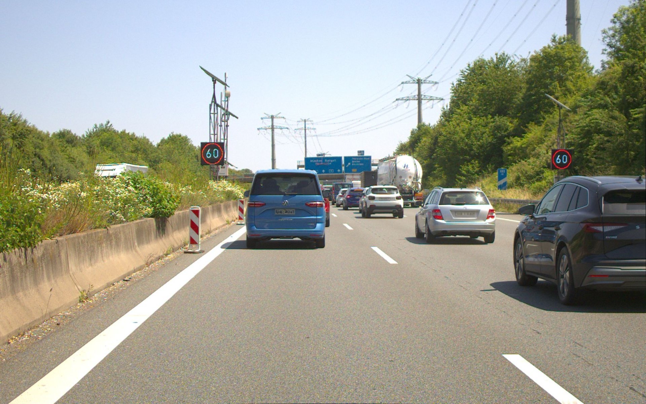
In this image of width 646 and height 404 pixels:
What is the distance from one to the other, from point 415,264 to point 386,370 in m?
12.2

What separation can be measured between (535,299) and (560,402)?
286 inches

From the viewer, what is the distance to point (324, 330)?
39.1 feet

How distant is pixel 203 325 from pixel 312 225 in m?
14.4

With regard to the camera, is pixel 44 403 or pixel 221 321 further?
pixel 221 321

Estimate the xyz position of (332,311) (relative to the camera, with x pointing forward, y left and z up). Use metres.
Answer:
(13.66, -0.14, -1.33)

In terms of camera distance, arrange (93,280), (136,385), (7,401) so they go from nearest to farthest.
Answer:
(7,401)
(136,385)
(93,280)

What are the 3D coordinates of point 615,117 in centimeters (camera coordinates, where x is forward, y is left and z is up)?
(6014, -1540, 416)

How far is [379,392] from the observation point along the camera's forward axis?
27.5 ft

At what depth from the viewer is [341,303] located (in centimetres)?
1458

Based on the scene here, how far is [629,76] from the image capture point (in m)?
71.0

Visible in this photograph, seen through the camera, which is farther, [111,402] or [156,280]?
[156,280]

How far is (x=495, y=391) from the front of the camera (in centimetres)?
843

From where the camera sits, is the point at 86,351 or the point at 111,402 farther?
the point at 86,351

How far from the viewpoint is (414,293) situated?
15.8 metres

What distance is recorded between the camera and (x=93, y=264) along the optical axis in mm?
15606

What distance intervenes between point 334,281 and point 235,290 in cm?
224

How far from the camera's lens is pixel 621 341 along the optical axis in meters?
11.1

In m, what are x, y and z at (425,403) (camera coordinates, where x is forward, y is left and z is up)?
(7.92, -0.72, -1.41)

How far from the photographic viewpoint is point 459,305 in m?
14.4

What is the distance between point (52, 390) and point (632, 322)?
683 centimetres

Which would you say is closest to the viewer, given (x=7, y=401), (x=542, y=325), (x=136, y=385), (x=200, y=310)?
(x=7, y=401)

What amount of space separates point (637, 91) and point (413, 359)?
2285 inches
